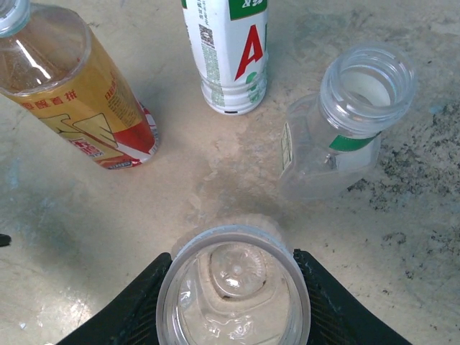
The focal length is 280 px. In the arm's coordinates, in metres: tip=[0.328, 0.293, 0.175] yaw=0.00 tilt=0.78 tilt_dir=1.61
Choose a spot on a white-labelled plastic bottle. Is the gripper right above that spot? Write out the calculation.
White-labelled plastic bottle: pixel (227, 29)
Spot straight below the gripper: (235, 266)
Error right in the image ≈ -0.004 m
Error up in the image ≈ 0.144 m
Image right, in the arm's axes = (cos(yaw), sin(yaw)) = (cos(0.00), sin(0.00)) = (1.000, 0.000)
Image up, in the arm's axes = (-sin(yaw), cos(yaw)) = (0.000, 1.000)
Move = error right * image right + error up * image up = -0.004 * (1.000, 0.000) + 0.144 * (0.000, 1.000) = (-0.004, 0.144) m
Goal = tip + move = (0.328, 0.293) + (-0.004, 0.144) = (0.324, 0.437) m
Length of the move = sqrt((-0.004)^2 + 0.144^2) = 0.144 m
Lined up (within 0.02 m)? 0.144 >= 0.02, so no
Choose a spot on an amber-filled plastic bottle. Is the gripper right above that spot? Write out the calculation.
Amber-filled plastic bottle: pixel (58, 72)
Spot straight below the gripper: (235, 266)
Error right in the image ≈ -0.098 m
Error up in the image ≈ 0.103 m
Image right, in the arm's axes = (cos(yaw), sin(yaw)) = (cos(0.00), sin(0.00)) = (1.000, 0.000)
Image up, in the arm's axes = (-sin(yaw), cos(yaw)) = (0.000, 1.000)
Move = error right * image right + error up * image up = -0.098 * (1.000, 0.000) + 0.103 * (0.000, 1.000) = (-0.098, 0.103) m
Goal = tip + move = (0.328, 0.293) + (-0.098, 0.103) = (0.230, 0.396) m
Length of the move = sqrt((-0.098)^2 + 0.103^2) = 0.142 m
Lined up (within 0.02 m)? 0.142 >= 0.02, so no
